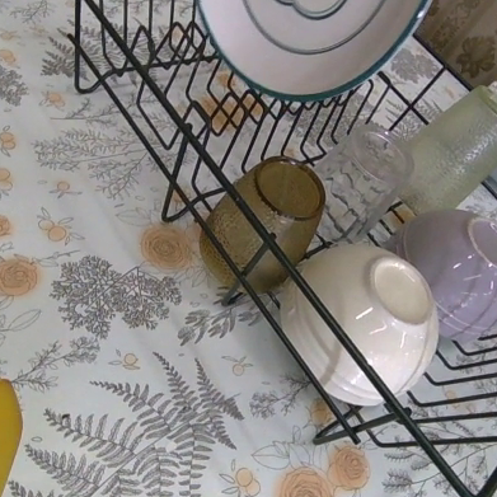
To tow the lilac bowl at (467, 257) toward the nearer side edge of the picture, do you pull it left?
no
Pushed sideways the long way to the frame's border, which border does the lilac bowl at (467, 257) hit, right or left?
left
